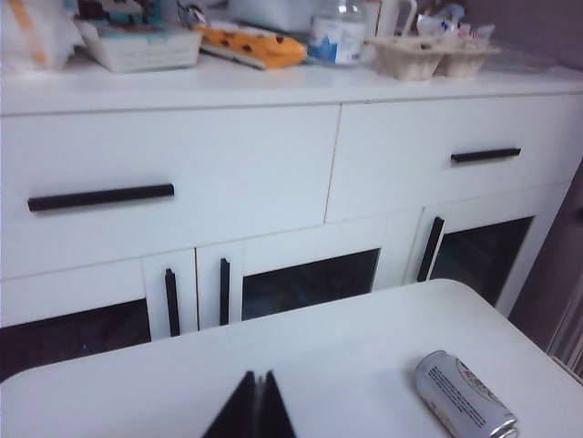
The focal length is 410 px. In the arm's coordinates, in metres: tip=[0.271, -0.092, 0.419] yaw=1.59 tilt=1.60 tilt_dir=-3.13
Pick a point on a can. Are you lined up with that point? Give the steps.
Can: at (462, 401)
Where the gripper would land, going straight down: below the picture
Error right in the picture ≈ 0.209 m
Error up in the picture ≈ 0.252 m
Picture right, in the arm's axes = (cos(yaw), sin(yaw)) = (cos(1.59), sin(1.59)) = (-0.019, 1.000)
Picture up, in the arm's axes = (-sin(yaw), cos(yaw)) = (-1.000, -0.019)
Move = error right * picture right + error up * picture up = 0.209 * (-0.019, 1.000) + 0.252 * (-1.000, -0.019) = (-0.256, 0.204) m
Target = tip + move = (0.271, -0.092) + (-0.256, 0.204) = (0.015, 0.112) m
Distance to move = sqrt((-0.256)^2 + 0.204^2) = 0.327 m
Lined up (within 0.02 m)? 0.327 >= 0.02, so no
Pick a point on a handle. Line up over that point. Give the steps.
Handle: at (106, 196)
Where the gripper would land, going straight down: below the picture
Error right in the picture ≈ -0.203 m
Error up in the picture ≈ 0.362 m
Picture right, in the arm's axes = (cos(yaw), sin(yaw)) = (cos(1.59), sin(1.59)) = (-0.019, 1.000)
Picture up, in the arm's axes = (-sin(yaw), cos(yaw)) = (-1.000, -0.019)
Move = error right * picture right + error up * picture up = -0.203 * (-0.019, 1.000) + 0.362 * (-1.000, -0.019) = (-0.358, -0.210) m
Target = tip + move = (0.271, -0.092) + (-0.358, -0.210) = (-0.087, -0.302) m
Distance to move = sqrt((-0.358)^2 + (-0.210)^2) = 0.415 m
Lined up before moving (within 0.02 m)? 0.415 >= 0.02, so no
